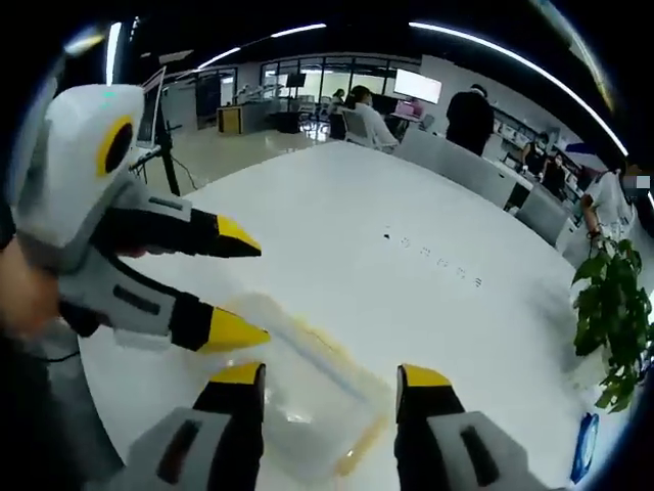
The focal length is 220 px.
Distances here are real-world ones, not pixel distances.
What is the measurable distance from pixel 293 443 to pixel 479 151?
2.357m

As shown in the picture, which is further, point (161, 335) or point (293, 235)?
point (293, 235)

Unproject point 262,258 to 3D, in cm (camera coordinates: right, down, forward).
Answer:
(-11.0, -0.7, 34.2)

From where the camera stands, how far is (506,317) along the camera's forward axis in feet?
0.959

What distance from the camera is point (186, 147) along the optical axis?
3.197 m

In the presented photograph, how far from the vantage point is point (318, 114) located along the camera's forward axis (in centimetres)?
401.5

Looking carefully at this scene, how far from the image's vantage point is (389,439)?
0.170 metres

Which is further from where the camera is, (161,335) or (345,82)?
(345,82)

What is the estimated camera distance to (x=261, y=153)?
8.980ft

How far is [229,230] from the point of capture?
155mm

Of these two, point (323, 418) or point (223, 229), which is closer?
point (223, 229)

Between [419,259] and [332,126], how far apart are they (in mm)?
4041

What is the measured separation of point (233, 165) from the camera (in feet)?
7.953

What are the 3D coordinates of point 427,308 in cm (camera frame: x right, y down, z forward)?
(15.0, 7.0, 30.1)

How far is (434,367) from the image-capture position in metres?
0.234

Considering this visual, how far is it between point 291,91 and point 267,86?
68.8 cm

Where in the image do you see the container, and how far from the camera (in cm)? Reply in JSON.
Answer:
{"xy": [306, 393], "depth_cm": 20.6}

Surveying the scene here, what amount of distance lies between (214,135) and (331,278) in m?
5.230
